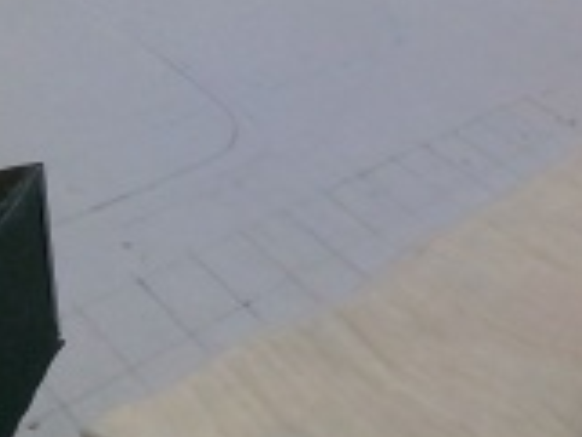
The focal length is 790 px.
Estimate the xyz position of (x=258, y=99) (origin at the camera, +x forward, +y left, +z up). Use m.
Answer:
(0.315, 0.013, 0.049)

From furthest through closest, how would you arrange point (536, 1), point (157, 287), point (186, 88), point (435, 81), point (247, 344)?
point (536, 1), point (435, 81), point (186, 88), point (157, 287), point (247, 344)

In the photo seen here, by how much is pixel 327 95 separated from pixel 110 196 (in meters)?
0.118

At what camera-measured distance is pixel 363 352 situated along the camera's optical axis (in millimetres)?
194

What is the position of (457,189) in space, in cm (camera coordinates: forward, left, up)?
(29.8, -6.3, 1.1)

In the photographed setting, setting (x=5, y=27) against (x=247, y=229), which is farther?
(x=5, y=27)

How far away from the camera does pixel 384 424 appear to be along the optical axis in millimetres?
178

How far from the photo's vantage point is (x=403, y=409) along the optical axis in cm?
18.3

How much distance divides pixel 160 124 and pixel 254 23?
0.350 ft

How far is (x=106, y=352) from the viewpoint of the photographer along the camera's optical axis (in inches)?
7.97

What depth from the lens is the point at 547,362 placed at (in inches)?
7.98

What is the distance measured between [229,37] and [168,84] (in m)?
0.055

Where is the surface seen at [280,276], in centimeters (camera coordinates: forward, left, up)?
(23.8, 0.3, -1.7)

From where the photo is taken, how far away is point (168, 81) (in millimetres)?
311

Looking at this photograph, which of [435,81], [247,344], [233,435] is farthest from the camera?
[435,81]

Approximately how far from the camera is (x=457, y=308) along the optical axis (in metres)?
0.211

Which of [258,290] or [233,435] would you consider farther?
[258,290]

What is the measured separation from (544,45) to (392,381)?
29.7 centimetres

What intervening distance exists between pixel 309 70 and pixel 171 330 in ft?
0.553

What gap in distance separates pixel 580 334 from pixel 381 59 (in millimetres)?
192

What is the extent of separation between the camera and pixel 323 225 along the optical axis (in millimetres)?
262

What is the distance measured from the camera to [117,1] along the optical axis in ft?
1.165

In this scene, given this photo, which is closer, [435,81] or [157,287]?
[157,287]
